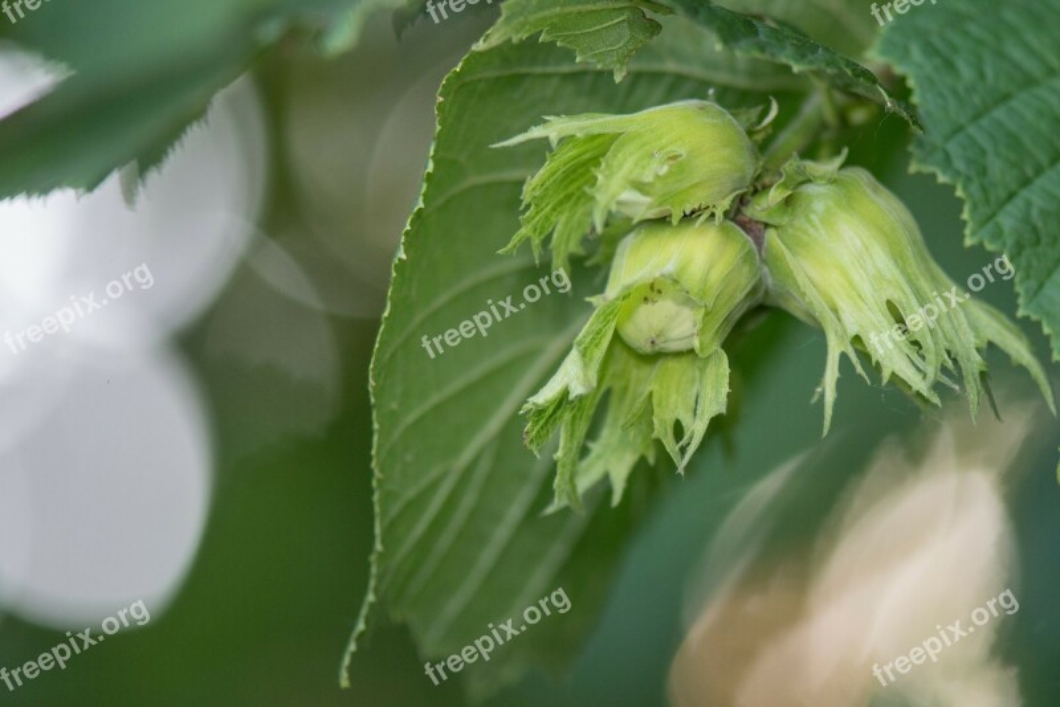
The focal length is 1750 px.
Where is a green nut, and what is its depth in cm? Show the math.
Position in the image: (648, 354)
Endpoints: (558, 502), (728, 224)
Span in pixels = sqrt((728 - 558)^2 + (502 - 224)^2) = 326 px
Physical span: about 3.6 cm
Distance = focal length * physical span / span in pixels = 1750 * 3.6 / 326 = 19.3 cm
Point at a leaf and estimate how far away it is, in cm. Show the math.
Position in the image: (488, 379)
Endpoints: (461, 675), (557, 50)
Span in pixels = sqrt((557 - 461)^2 + (675 - 50)^2) = 632 px
Physical span: about 8.5 cm
Distance = focal length * physical span / span in pixels = 1750 * 8.5 / 632 = 23.5 cm
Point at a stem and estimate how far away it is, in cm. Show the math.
Position in the image: (796, 133)
Endpoints: (765, 171), (824, 99)
Span in pixels = sqrt((824 - 765)^2 + (171 - 99)^2) = 93 px
Physical span: about 1.2 cm
Distance = focal length * physical span / span in pixels = 1750 * 1.2 / 93 = 22.6 cm
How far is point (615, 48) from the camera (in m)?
0.19
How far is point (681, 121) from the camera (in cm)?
19.3
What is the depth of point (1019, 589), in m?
0.27
